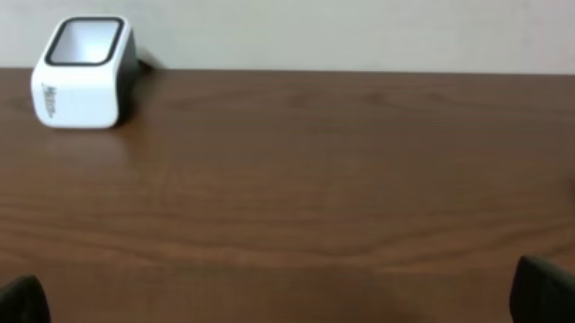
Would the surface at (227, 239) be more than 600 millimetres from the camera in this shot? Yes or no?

No

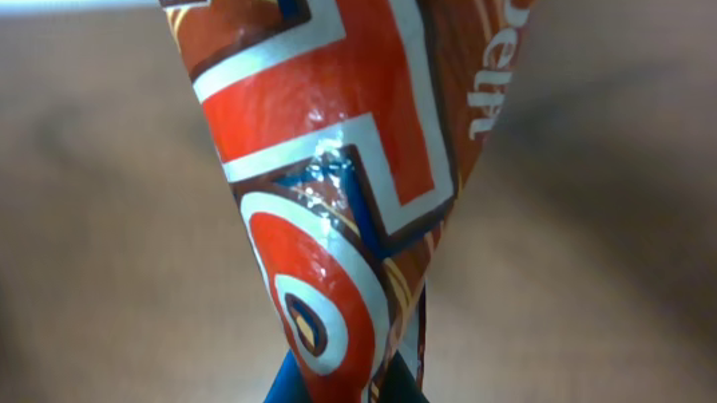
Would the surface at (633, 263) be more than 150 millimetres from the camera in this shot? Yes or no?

Yes

